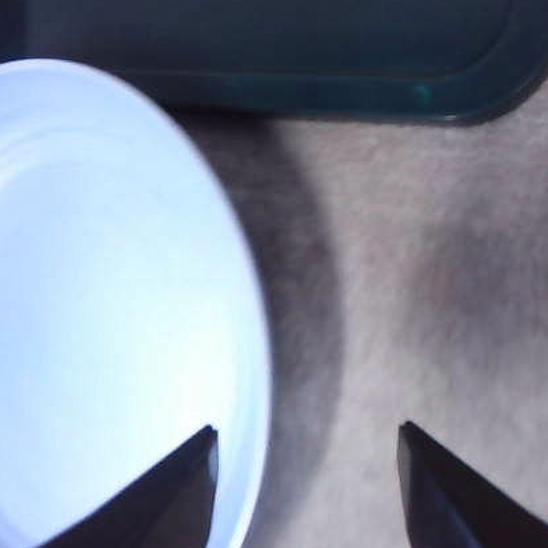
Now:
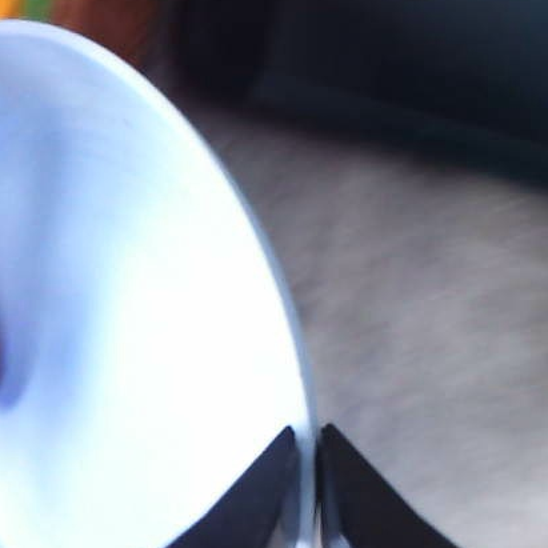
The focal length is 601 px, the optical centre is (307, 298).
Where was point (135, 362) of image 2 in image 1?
out of view
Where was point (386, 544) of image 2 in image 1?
on the gripper
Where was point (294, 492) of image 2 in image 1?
on the gripper
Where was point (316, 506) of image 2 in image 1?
on the gripper
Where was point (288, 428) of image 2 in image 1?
on the gripper
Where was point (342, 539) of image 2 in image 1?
on the gripper
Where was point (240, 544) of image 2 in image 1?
on the gripper
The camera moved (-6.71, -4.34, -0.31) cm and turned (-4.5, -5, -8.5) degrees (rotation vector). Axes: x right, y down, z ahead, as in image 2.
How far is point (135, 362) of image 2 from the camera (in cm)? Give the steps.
Match in image 1: out of view, so can't triangulate
Depth: about 15.8 cm
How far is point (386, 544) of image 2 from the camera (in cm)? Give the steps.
Match in image 1: it moves with the camera, so can't triangulate
Depth: about 7.8 cm
